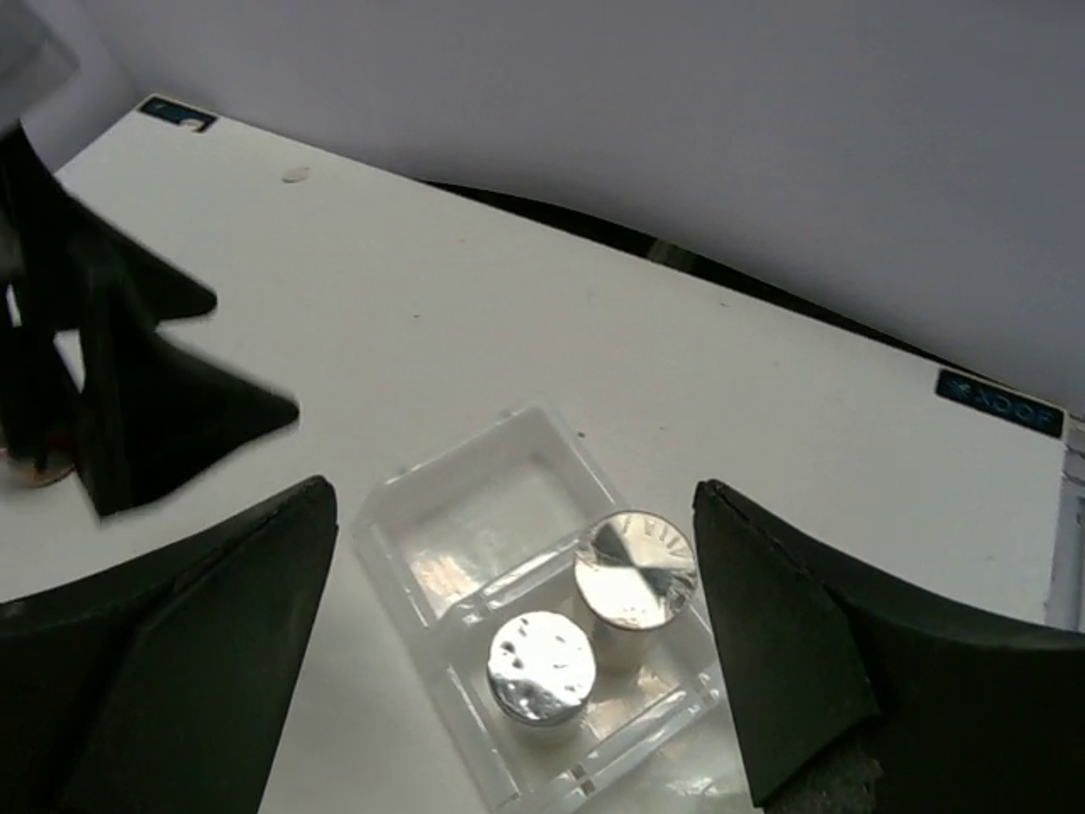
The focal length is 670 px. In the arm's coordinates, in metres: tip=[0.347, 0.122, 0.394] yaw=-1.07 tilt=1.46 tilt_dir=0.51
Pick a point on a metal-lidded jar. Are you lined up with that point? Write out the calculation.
Metal-lidded jar: pixel (539, 669)
Going straight down, the gripper lands at: (539, 688)
Error right in the image ≈ 0.000 m
Error up in the image ≈ 0.009 m
Image right, in the arm's axes = (cos(yaw), sin(yaw)) = (cos(-1.07), sin(-1.07)) = (0.480, -0.877)
Image up, in the arm's axes = (-sin(yaw), cos(yaw)) = (0.877, 0.480)
Move = error right * image right + error up * image up = 0.000 * (0.480, -0.877) + 0.009 * (0.877, 0.480) = (0.008, 0.004) m
Goal = tip + move = (0.347, 0.122) + (0.008, 0.004) = (0.355, 0.126) m
Distance to move = sqrt(0.008^2 + 0.004^2) = 0.009 m
Lined up (within 0.02 m)? 0.009 < 0.02, so yes
